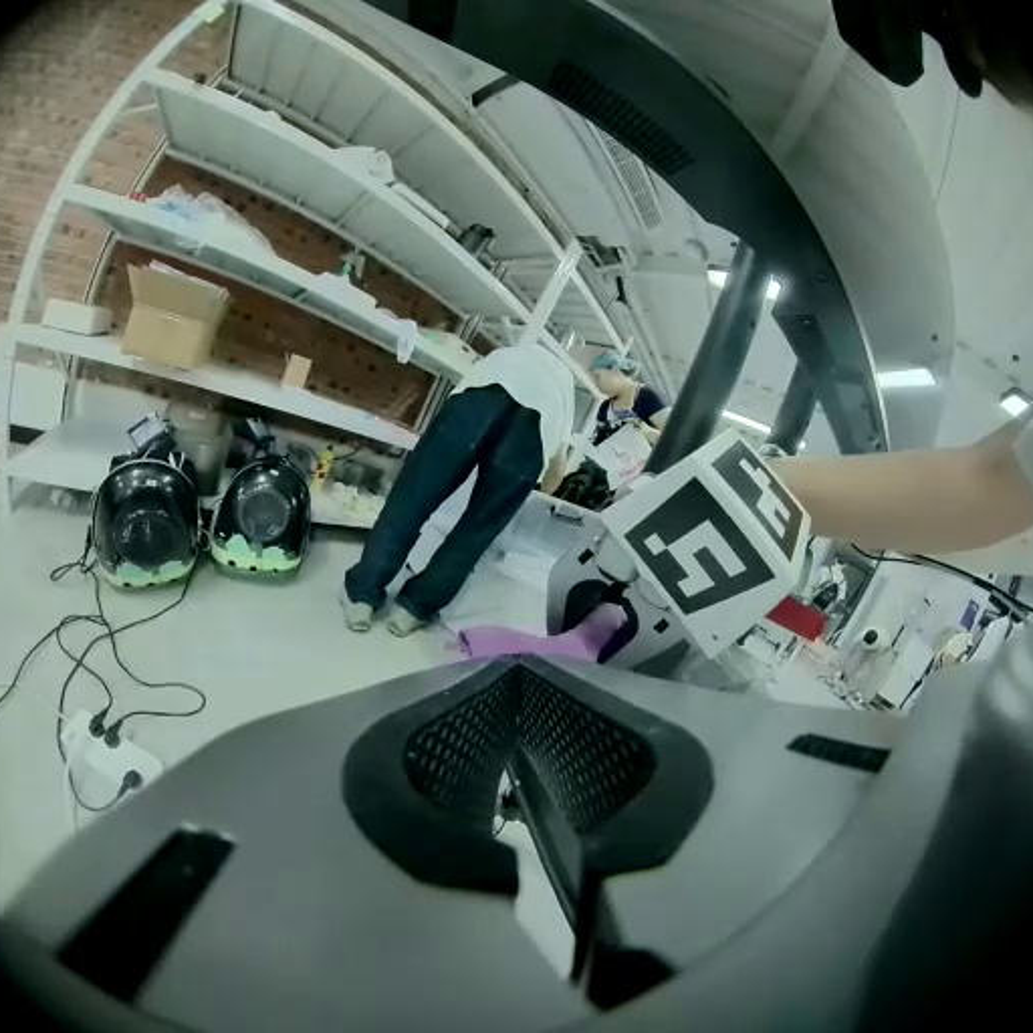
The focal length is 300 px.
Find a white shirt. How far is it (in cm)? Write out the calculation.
Location: (533, 374)
Opposite edges: (483, 357), (572, 423)
Size in pixels = sqrt((572 - 483)^2 + (423 - 357)^2) = 111 px
Physical size: about 32.7 cm
Distance from the camera = focal length * physical size / size in pixels = 300 * 32.7 / 111 = 88.4 cm
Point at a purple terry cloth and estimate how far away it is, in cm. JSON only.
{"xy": [588, 632], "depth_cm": 21.4}
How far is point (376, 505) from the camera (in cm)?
150.8
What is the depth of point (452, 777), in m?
0.068
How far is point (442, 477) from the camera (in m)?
0.855
